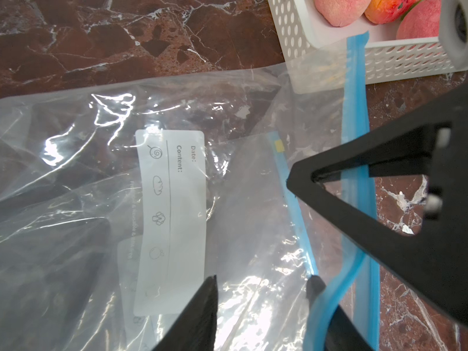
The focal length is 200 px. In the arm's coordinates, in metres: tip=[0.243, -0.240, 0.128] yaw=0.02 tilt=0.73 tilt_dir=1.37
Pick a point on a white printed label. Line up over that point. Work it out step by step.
White printed label: at (175, 240)
Where the gripper would land: (241, 253)
Offset right in the image ≈ -0.068 m
Offset up in the image ≈ 0.013 m
Image right, in the arm's axes = (cos(yaw), sin(yaw)) = (cos(0.02), sin(0.02)) = (1.000, 0.020)
Image up, in the arm's axes = (-sin(yaw), cos(yaw)) = (-0.020, 1.000)
Move = offset right × image right + offset up × image up = -0.068 × (1.000, 0.020) + 0.013 × (-0.020, 1.000) = (-0.068, 0.012) m
Target = tip + move = (0.243, -0.240) + (-0.068, 0.012) = (0.175, -0.228) m
Length of the move = √((-0.068)² + 0.012²) = 0.069 m
Lined up before the move (within 0.02 m)? 0.069 ≥ 0.02, so no
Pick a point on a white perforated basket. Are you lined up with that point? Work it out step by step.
White perforated basket: at (407, 59)
Where the gripper would land: (241, 253)
Offset right in the image ≈ 0.189 m
Offset up in the image ≈ 0.207 m
Image right, in the arm's axes = (cos(yaw), sin(yaw)) = (cos(0.02), sin(0.02)) = (1.000, 0.020)
Image up, in the arm's axes = (-sin(yaw), cos(yaw)) = (-0.020, 1.000)
Move = offset right × image right + offset up × image up = 0.189 × (1.000, 0.020) + 0.207 × (-0.020, 1.000) = (0.185, 0.211) m
Target = tip + move = (0.243, -0.240) + (0.185, 0.211) = (0.428, -0.029) m
Length of the move = √(0.185² + 0.211²) = 0.281 m
Lined up (within 0.02 m)? 0.281 ≥ 0.02, so no
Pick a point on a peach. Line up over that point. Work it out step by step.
Peach: at (340, 12)
Where the gripper would land: (241, 253)
Offset right in the image ≈ 0.123 m
Offset up in the image ≈ 0.284 m
Image right, in the arm's axes = (cos(yaw), sin(yaw)) = (cos(0.02), sin(0.02)) = (1.000, 0.020)
Image up, in the arm's axes = (-sin(yaw), cos(yaw)) = (-0.020, 1.000)
Move = offset right × image right + offset up × image up = 0.123 × (1.000, 0.020) + 0.284 × (-0.020, 1.000) = (0.117, 0.286) m
Target = tip + move = (0.243, -0.240) + (0.117, 0.286) = (0.360, 0.046) m
Length of the move = √(0.117² + 0.286²) = 0.309 m
Lined up before the move (within 0.02 m)? 0.309 ≥ 0.02, so no
